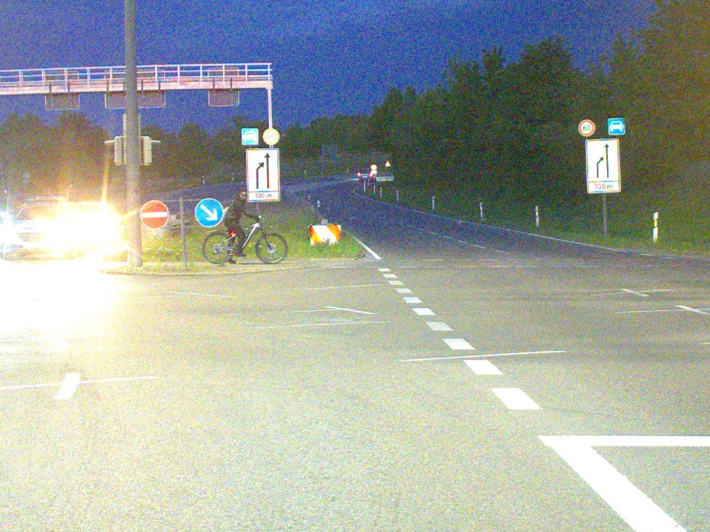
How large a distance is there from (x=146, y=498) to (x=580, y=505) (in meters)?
2.23

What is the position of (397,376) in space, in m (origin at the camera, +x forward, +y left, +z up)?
(17.19, -0.38, -0.98)

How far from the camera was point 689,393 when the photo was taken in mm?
15559

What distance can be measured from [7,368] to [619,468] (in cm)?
801

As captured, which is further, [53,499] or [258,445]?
[258,445]

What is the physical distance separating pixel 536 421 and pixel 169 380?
13.9 ft

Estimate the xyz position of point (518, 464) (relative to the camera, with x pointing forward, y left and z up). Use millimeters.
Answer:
(11296, -955, -1151)

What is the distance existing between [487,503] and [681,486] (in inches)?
50.6

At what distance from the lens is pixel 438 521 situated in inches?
366

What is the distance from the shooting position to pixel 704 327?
23.6 metres

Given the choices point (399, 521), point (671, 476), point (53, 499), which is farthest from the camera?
point (671, 476)

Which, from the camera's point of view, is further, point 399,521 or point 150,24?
point 150,24

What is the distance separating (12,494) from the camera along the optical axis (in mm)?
10079

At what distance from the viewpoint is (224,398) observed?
14996 mm

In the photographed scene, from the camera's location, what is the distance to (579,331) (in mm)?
22886

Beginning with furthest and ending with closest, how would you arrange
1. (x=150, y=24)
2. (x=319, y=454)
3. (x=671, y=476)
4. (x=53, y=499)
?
1. (x=150, y=24)
2. (x=319, y=454)
3. (x=671, y=476)
4. (x=53, y=499)

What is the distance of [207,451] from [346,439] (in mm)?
1119

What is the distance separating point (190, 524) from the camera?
920 cm

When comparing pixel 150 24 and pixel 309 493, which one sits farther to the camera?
pixel 150 24

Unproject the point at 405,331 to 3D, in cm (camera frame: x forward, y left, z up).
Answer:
(2291, -59, -77)

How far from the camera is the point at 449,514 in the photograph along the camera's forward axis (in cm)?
949

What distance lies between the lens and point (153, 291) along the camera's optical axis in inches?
1270

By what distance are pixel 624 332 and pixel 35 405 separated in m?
10.3
